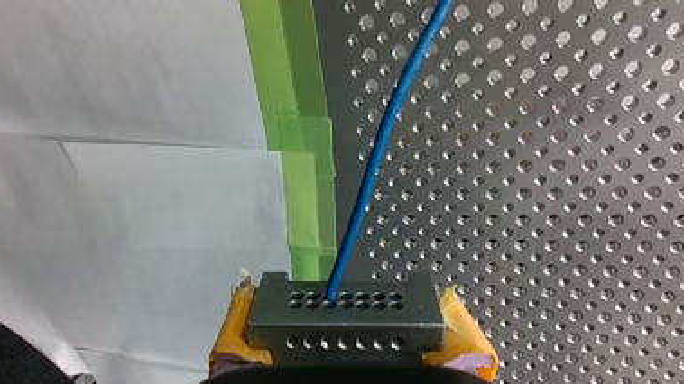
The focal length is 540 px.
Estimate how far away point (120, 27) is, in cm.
39.8
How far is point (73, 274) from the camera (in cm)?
54.3
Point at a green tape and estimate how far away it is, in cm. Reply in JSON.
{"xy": [280, 31], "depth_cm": 36.8}
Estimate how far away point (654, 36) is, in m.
0.318
